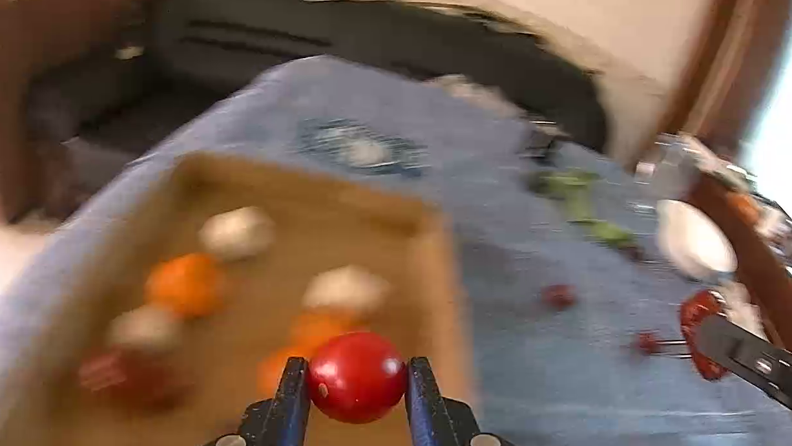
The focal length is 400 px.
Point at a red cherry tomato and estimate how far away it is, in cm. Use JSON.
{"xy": [358, 373], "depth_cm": 10.5}
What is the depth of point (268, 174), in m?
0.30
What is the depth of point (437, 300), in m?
0.24
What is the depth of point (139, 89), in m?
1.17
